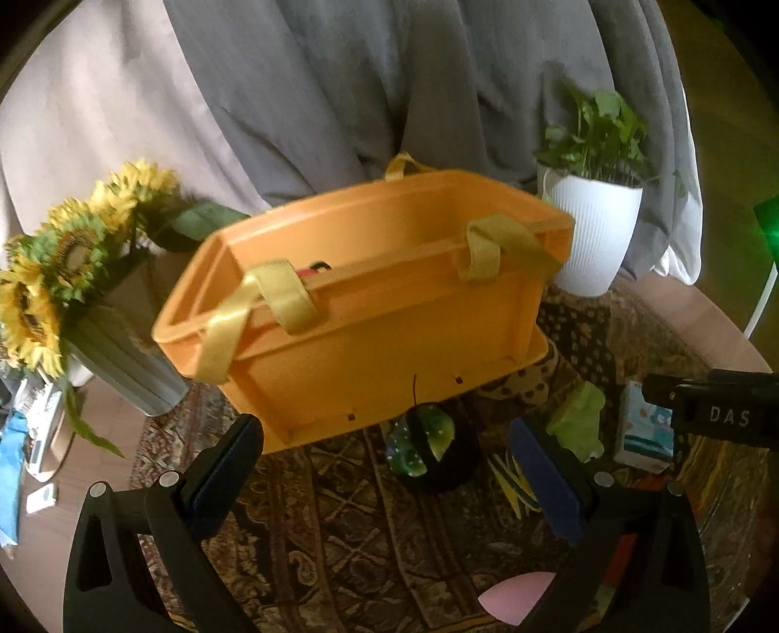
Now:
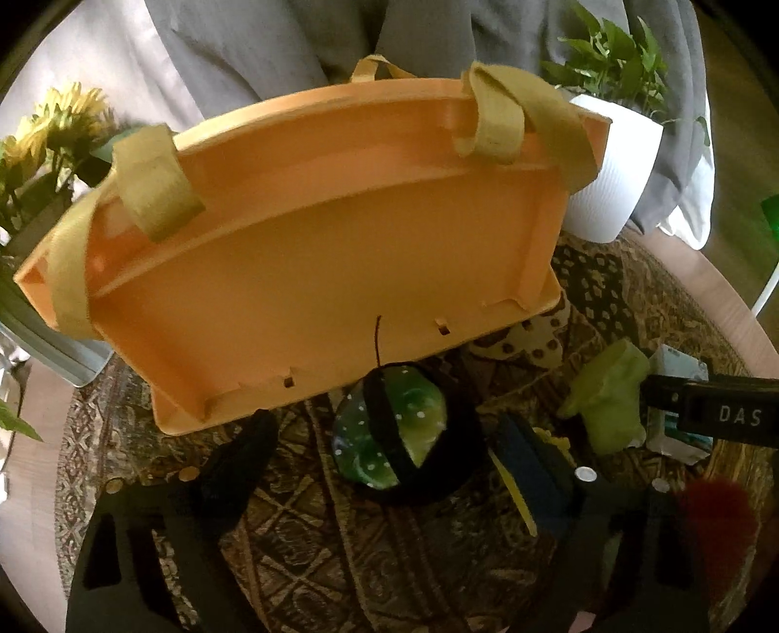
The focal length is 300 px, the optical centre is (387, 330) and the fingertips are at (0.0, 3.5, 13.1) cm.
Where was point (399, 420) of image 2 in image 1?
[428, 434]
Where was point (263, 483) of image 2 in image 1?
[331, 486]
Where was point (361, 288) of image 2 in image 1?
[404, 357]
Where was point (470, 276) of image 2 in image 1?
[476, 344]
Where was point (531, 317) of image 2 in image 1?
[525, 367]
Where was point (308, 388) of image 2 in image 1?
[365, 420]
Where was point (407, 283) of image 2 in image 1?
[433, 352]
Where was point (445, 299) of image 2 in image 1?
[459, 360]
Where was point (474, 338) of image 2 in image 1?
[482, 384]
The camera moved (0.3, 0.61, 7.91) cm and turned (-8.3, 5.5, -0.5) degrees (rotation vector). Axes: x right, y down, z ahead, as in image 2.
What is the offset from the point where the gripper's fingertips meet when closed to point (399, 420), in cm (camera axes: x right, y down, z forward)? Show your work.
Match in image 1: (428, 434)
Lens distortion: too large to triangulate
Depth ≈ 9.9 cm
Right of the camera = (x - centre x) · depth / focal length = (399 - 387) · 9.9 / 300 = 0.4 cm
Down from the camera = (y - centre y) · depth / focal length = (420 - 330) · 9.9 / 300 = 3.0 cm
Offset = (right, down, depth) - fingertips = (0.4, 3.0, 9.9) - (0.0, 3.5, 13.1) = (0.4, -0.5, -3.2) cm
Would the fingertips close on that exact spot? maybe
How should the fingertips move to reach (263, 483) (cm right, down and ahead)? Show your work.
Match in image 1: (331, 486)
Lens distortion: significant, but it mostly cancels in the depth
With the camera's turn undone = (331, 486) rotated by (8.3, -5.5, 0.5) degrees = (304, 436)
Disparity in y = 436 - 483 = -47 px
Pixels from centre = 436 - 330 = 106 px
Depth = (focal length · move down - pixels from centre · move ahead) / disparity = (300 · 0.61 - 106 · 7.91) / (-47) = (183 - 838.46) / (-47) = -655.46 / (-47) = 13.9 cm
Right of the camera ≈ -6.8 cm
Down from the camera ≈ 8.4 cm
Offset = (right, down, depth) - fingertips = (-6.8, 8.4, 13.9) - (0.0, 3.5, 13.1) = (-6.8, 4.9, 0.8) cm
Would the fingertips close on that exact spot? no
